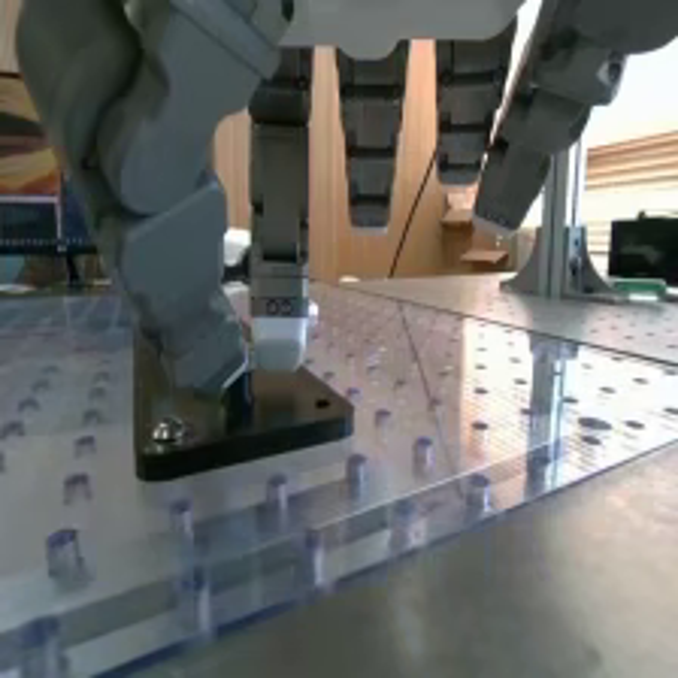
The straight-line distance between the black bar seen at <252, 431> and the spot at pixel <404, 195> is 324.7 cm.
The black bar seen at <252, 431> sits 12.5 cm from the camera.
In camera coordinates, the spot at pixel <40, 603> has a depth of 7.7 cm.
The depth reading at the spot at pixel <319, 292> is 49.6 cm.
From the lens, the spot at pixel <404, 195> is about 321.7 cm away.
